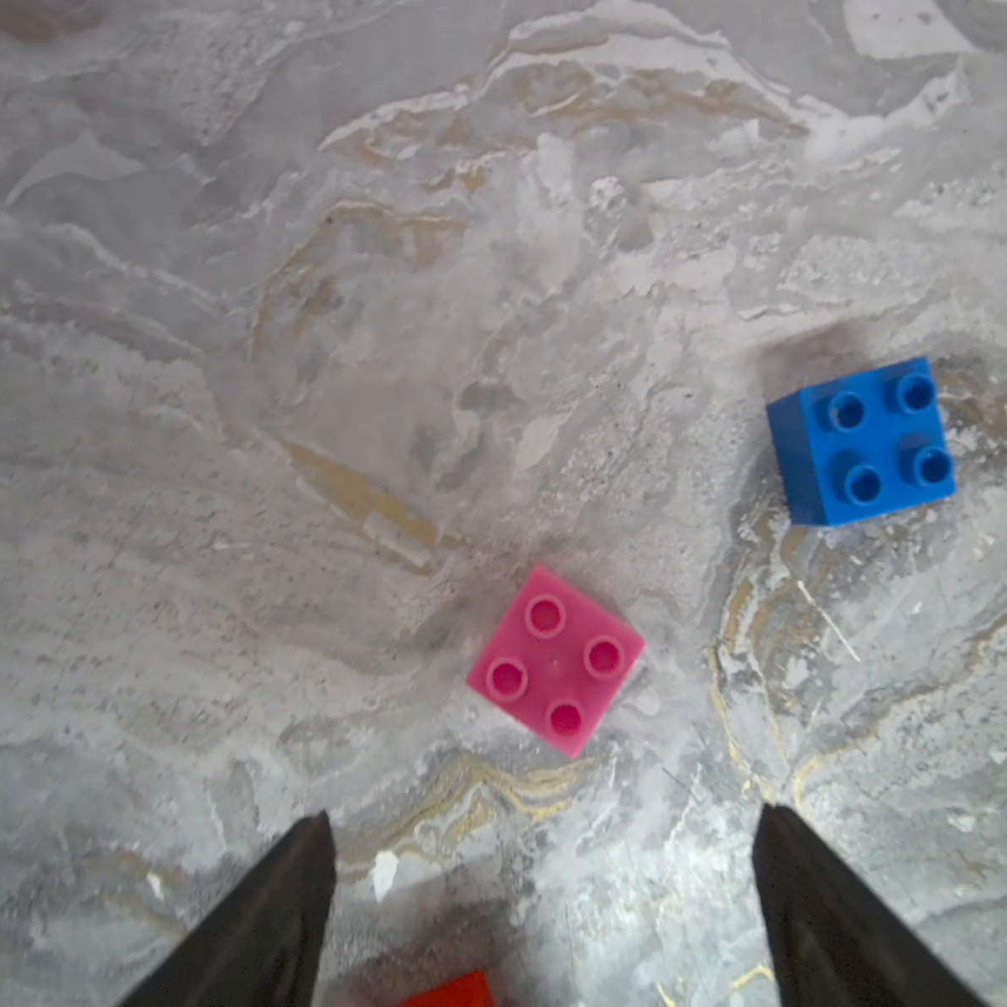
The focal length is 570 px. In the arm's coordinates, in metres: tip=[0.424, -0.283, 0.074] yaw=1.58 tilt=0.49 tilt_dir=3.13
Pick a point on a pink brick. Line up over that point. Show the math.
Pink brick: at (551, 669)
Spot straight below the gripper: (544, 749)
Gap right in the picture ≈ 0.002 m
Gap up in the picture ≈ 0.018 m
Picture right, in the arm's axes = (cos(yaw), sin(yaw)) = (cos(1.58), sin(1.58)) = (-0.009, 1.000)
Picture up, in the arm's axes = (-sin(yaw), cos(yaw)) = (-1.000, -0.009)
Move = gap right × picture right + gap up × picture up = 0.002 × (-0.009, 1.000) + 0.018 × (-1.000, -0.009) = (-0.018, 0.002) m
Goal = tip + move = (0.424, -0.283) + (-0.018, 0.002) = (0.406, -0.281) m
Length of the move = √((-0.018)² + 0.002²) = 0.018 m
Lined up before the move (within 0.02 m)? 0.018 < 0.02, so yes
